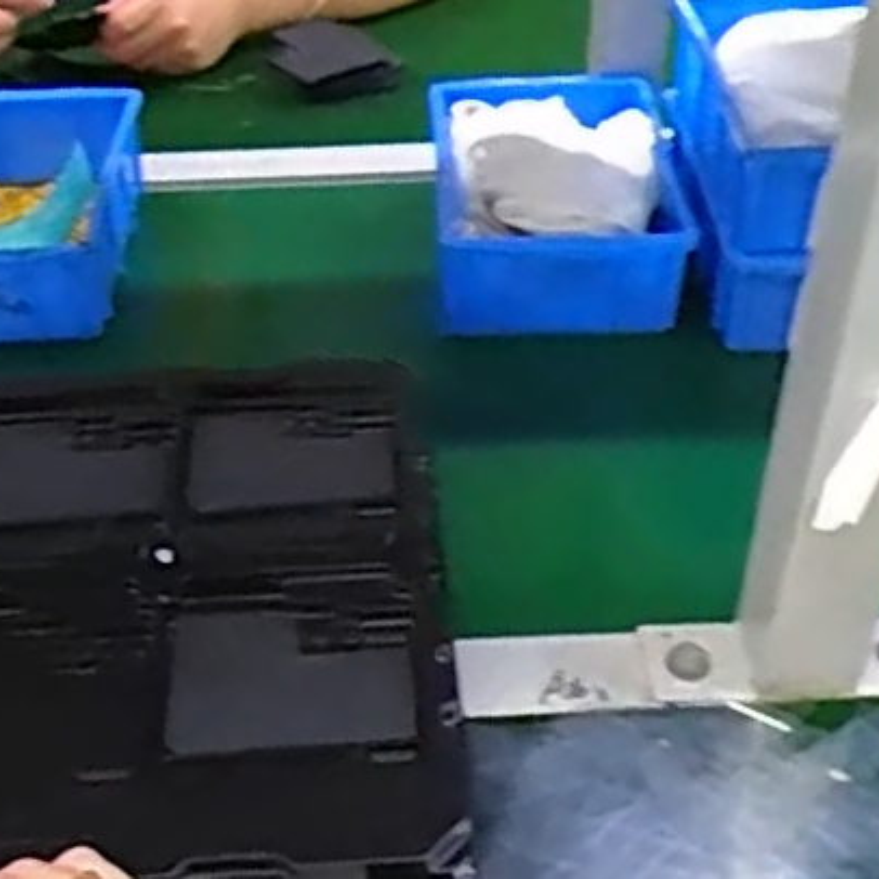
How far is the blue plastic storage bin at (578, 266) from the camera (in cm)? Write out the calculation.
Edges: (436, 230), (698, 230)
True size ≈ 15.2 cm
Size in pixels = 698 - 436 = 262 px
Focal length ≈ 1330 px
Distance from the camera = focal length * true size / size in pixels = 1330 * 15.2 / 262 = 77.2 cm
